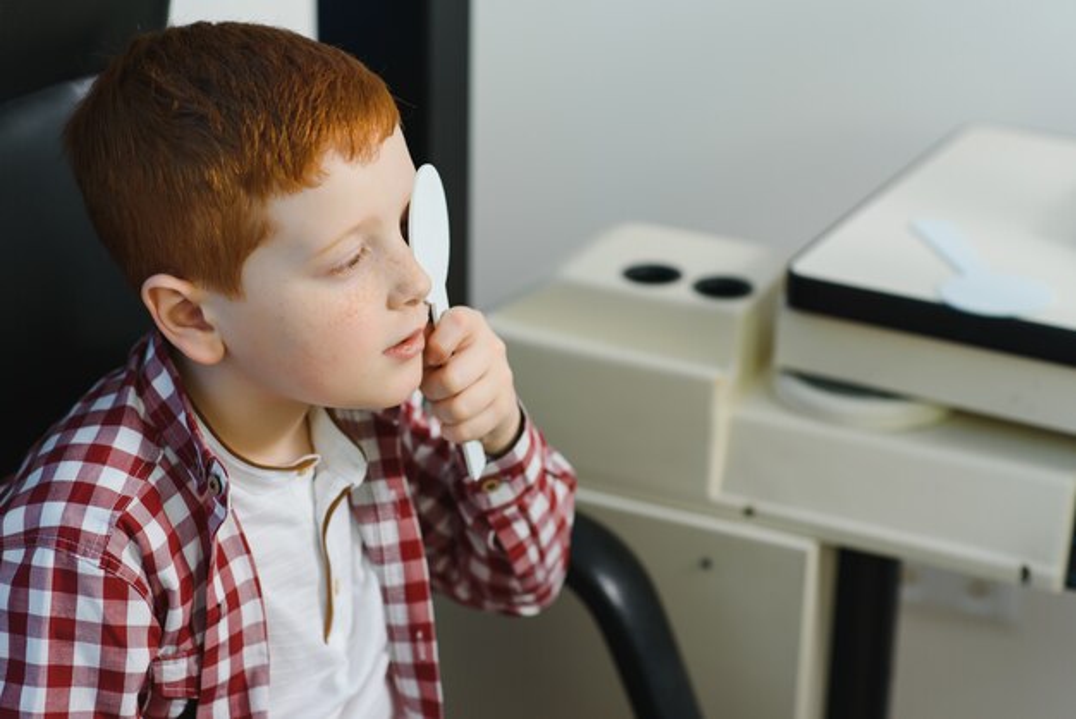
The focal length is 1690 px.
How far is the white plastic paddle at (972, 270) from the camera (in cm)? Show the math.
Endpoints: (909, 225), (1042, 313)
Actual span ≈ 10.3 cm
Apparent span = √((1042 - 909)² + (313 - 225)²) = 159 px
Distance from the camera = focal length · actual span / apparent span = 1690 · 10.3 / 159 = 109.5 cm
